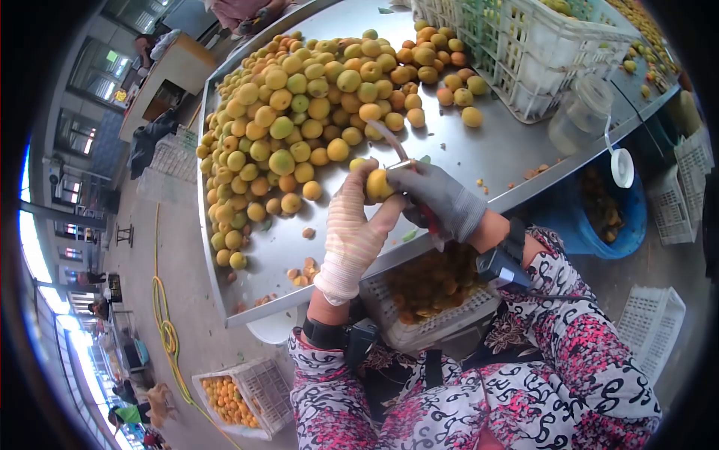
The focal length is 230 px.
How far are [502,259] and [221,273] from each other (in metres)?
0.63

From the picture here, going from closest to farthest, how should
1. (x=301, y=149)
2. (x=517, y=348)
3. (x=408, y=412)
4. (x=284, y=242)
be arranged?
(x=408, y=412) < (x=517, y=348) < (x=301, y=149) < (x=284, y=242)

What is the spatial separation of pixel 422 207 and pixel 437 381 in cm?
30.9

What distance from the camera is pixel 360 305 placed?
540 mm

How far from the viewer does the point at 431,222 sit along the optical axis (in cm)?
29.4

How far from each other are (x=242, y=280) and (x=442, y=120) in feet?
1.95

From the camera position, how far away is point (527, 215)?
507 mm

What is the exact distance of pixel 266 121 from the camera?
1.250 feet

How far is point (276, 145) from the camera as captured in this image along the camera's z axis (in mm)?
449

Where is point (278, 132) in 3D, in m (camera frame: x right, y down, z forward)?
(-0.186, -0.186, 0.402)

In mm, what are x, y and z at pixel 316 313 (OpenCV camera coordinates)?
(-68, 108, 263)

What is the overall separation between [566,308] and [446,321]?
14.20 inches

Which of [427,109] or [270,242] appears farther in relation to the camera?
[270,242]

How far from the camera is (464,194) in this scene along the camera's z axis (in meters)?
0.25

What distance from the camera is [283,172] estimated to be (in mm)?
433

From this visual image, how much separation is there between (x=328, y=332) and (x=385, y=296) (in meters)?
0.39

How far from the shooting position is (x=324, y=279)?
10.22 inches

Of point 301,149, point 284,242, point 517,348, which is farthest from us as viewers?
point 284,242

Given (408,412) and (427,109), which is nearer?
(408,412)

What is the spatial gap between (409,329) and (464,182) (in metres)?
0.44

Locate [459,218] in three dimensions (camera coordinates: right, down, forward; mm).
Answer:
(99, -9, 248)

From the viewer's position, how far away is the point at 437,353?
1.281 ft

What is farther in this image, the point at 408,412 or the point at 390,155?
the point at 390,155
